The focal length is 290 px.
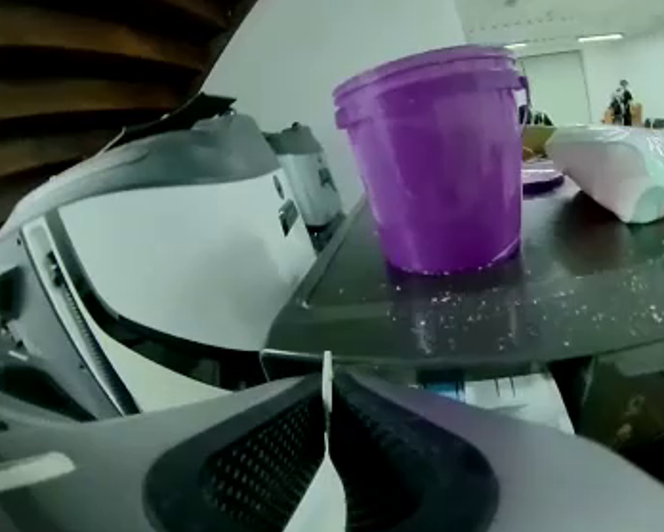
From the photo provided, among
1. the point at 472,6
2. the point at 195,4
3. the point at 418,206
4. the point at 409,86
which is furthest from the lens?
the point at 472,6

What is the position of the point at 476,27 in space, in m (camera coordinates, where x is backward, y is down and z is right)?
(-3.012, -3.331, 2.059)

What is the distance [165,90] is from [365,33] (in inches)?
45.44

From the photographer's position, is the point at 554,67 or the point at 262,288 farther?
the point at 554,67

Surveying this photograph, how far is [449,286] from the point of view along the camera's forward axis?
0.681 ft

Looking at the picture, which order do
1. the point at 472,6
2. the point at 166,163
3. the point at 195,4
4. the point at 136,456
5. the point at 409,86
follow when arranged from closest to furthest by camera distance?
the point at 136,456 < the point at 409,86 < the point at 166,163 < the point at 195,4 < the point at 472,6

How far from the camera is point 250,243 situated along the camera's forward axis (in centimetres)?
42.8

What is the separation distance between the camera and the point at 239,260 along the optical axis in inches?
16.44

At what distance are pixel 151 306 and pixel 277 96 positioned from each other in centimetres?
138.0

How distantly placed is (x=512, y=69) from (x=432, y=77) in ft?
0.210

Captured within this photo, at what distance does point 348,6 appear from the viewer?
43.38 inches

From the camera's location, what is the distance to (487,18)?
2.791 m

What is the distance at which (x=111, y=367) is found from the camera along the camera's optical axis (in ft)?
1.364

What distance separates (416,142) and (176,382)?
0.474 metres

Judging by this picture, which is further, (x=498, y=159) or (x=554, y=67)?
(x=554, y=67)

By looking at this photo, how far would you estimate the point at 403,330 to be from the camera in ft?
0.586

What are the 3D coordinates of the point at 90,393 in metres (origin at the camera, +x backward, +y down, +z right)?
(-0.441, 0.255, -0.456)

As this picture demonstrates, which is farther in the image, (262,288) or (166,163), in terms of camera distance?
(262,288)

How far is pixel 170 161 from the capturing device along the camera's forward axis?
352 mm

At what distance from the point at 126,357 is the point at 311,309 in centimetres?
37.6

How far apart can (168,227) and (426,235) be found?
32.7 centimetres

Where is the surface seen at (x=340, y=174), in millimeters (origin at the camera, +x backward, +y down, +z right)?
(-1510, -497, 46)

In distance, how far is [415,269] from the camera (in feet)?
0.793
